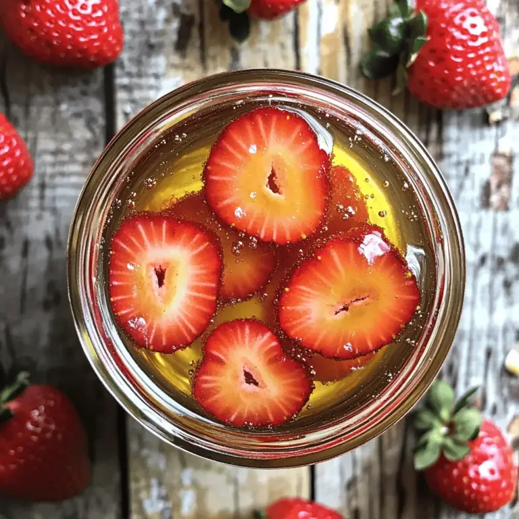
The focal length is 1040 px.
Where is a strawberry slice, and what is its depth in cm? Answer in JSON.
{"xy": [163, 280], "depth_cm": 22.6}
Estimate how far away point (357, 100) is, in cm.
23.2
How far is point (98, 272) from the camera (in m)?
0.234
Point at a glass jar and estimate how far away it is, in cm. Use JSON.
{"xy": [174, 410], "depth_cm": 23.7}
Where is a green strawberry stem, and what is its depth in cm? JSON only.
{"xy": [445, 426], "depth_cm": 27.5}
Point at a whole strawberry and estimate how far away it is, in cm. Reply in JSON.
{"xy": [464, 454], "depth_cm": 26.9}
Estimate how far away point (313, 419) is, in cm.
23.7
